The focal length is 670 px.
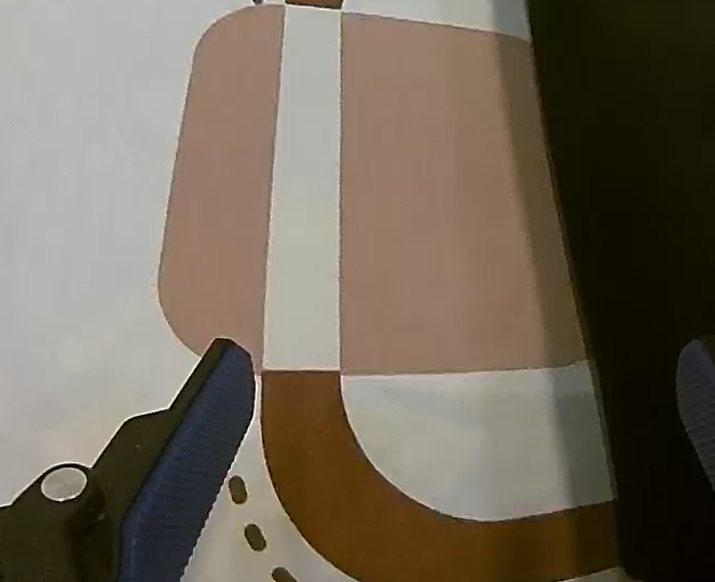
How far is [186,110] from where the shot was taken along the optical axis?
0.178 m

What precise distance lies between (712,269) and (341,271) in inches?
3.77

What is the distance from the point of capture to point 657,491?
5.41 inches

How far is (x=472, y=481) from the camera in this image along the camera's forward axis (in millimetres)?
155

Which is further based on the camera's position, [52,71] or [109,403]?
[52,71]

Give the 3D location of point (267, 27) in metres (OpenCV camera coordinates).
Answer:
(-0.030, -0.081, 0.196)

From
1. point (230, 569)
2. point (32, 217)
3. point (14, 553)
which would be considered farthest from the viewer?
point (32, 217)

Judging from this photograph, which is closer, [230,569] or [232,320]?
[230,569]

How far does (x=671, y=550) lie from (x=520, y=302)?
7.8 centimetres

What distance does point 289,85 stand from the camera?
188 millimetres

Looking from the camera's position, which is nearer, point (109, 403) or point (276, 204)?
point (109, 403)

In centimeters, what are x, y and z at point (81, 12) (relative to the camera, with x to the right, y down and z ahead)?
(-9.0, -8.2, 18.3)

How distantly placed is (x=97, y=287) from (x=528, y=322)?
0.112 m

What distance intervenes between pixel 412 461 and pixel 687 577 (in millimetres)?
71

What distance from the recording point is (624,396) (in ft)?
0.500

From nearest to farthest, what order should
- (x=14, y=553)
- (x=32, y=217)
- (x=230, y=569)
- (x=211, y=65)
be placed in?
1. (x=14, y=553)
2. (x=230, y=569)
3. (x=32, y=217)
4. (x=211, y=65)

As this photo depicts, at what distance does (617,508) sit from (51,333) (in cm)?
14.3

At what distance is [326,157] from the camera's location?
182mm

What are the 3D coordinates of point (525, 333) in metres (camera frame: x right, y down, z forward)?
(0.045, 0.012, 0.174)

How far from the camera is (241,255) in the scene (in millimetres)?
166

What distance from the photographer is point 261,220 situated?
0.171 metres

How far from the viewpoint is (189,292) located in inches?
6.29

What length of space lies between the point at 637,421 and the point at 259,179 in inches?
4.51
